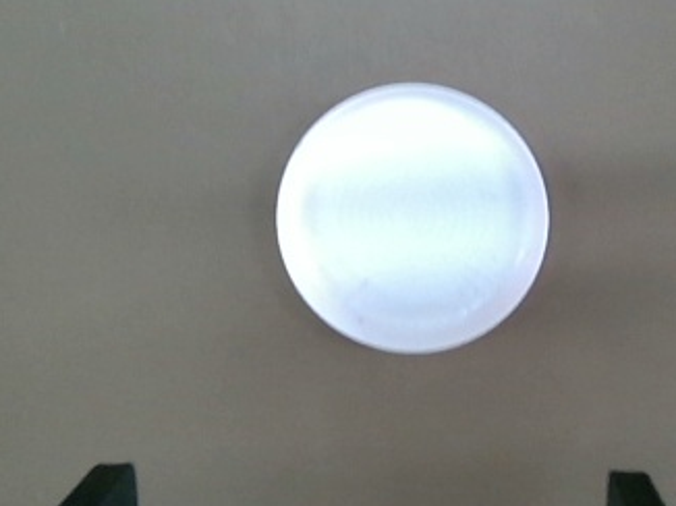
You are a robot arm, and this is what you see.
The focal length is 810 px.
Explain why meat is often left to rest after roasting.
Resting helps the meat hold on to its juices when it is cut.
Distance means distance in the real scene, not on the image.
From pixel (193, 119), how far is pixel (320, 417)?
Straight line: 9.1 inches.
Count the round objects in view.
Just one.
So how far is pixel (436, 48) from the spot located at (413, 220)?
About 4.6 inches.
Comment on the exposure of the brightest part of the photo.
The brightest area is overexposed, so most of its detail is washed out.
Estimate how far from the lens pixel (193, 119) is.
The camera is 22.0 inches from pixel (193, 119).
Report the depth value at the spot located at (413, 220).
Maybe 21.7 inches.
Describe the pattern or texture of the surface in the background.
It looks plain and mostly smooth, with no clear pattern.
